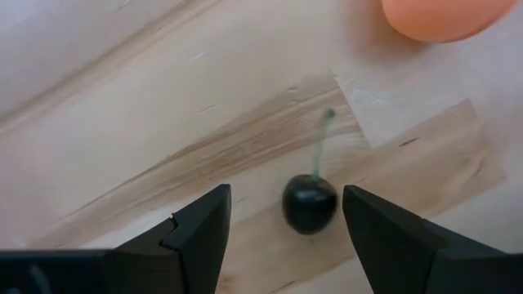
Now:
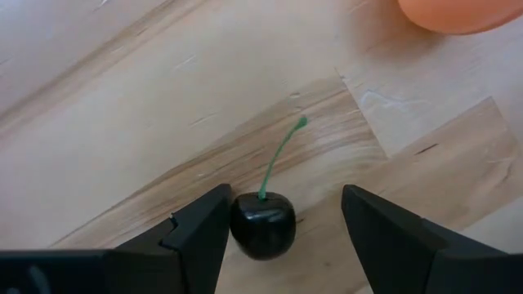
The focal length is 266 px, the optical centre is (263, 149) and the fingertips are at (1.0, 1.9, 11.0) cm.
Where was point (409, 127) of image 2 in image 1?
[394, 122]
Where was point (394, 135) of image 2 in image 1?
[379, 128]
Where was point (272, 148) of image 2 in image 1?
[270, 135]
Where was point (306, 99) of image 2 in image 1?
[302, 93]
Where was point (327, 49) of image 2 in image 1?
[321, 53]
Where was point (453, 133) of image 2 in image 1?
[432, 132]
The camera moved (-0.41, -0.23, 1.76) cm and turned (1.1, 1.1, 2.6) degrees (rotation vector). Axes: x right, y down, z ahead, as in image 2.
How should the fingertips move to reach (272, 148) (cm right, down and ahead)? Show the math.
Same point in image 1: (270, 135)
Lens distortion: small
With the camera's turn undone = (270, 135) rotated by (-1.1, -1.1, -2.6) degrees = (264, 140)
Shift in x = 264 - 272 = -8 px, too small to triangulate
Depth by eye ≈ 12.4 cm
Right of the camera = (x - centre x) * depth / focal length = (272 - 263) * 12.4 / 266 = 0.4 cm
Down from the camera = (y - centre y) * depth / focal length = (148 - 149) * 12.4 / 266 = 0.0 cm
From the fingertips = (right, down, depth) - fingertips = (0.4, 0.0, 12.4) - (1.0, 1.9, 11.0) = (-0.6, -1.9, 1.4) cm
Between the fingers? no
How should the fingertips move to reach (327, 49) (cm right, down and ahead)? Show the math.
Same point in image 1: (321, 53)
Lens distortion: small
With the camera's turn undone = (321, 53) rotated by (-1.1, -1.1, -2.6) degrees = (311, 57)
Shift in x = 311 - 327 = -16 px
Pixels from centre = 311 - 263 = 48 px
Depth = (focal length * move right - pixels from centre * move ahead) / shift = (266 * (-0.41) - 48 * 1.76) / (-16) = (-109.06 - 84.48) / (-16) = -193.54 / (-16) = 12.1 cm
Right of the camera = (x - centre x) * depth / focal length = (327 - 263) * 12.1 / 266 = 2.9 cm
Down from the camera = (y - centre y) * depth / focal length = (49 - 149) * 12.1 / 266 = -4.5 cm
From the fingertips = (right, down, depth) - fingertips = (2.9, -4.5, 12.1) - (1.0, 1.9, 11.0) = (1.9, -6.4, 1.1) cm
Between the fingers? no
